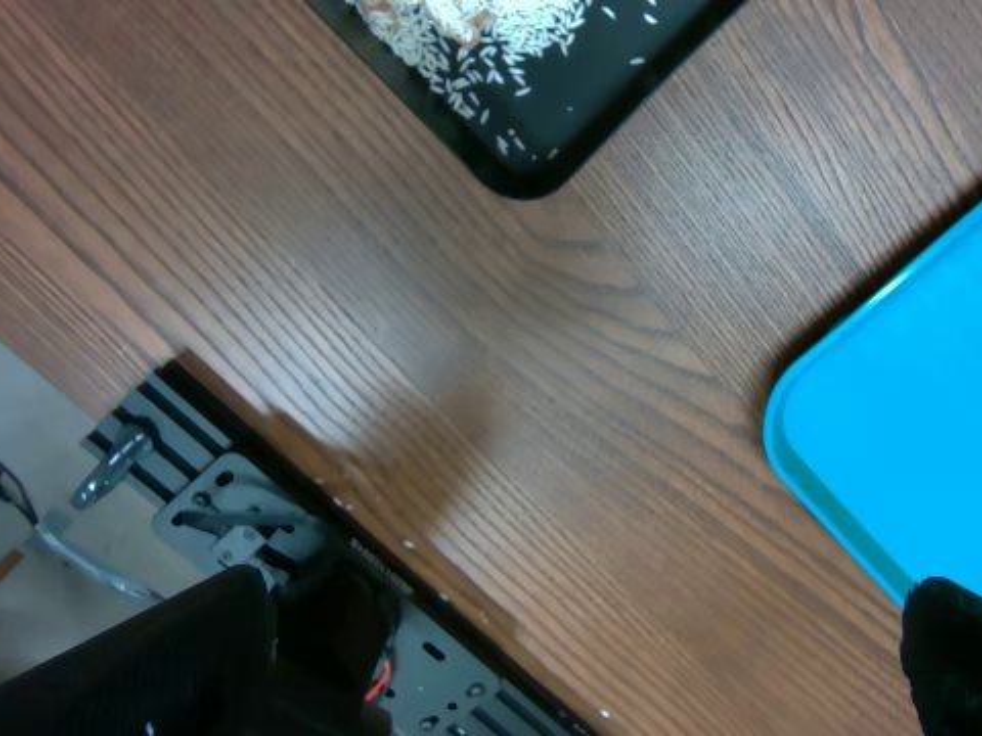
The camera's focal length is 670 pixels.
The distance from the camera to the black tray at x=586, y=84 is thirty centimetres.
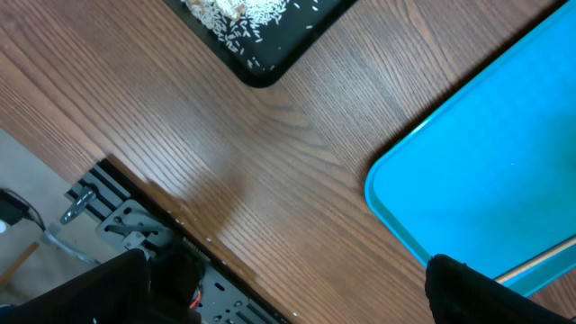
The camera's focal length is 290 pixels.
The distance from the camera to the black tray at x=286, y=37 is thirty centimetres.
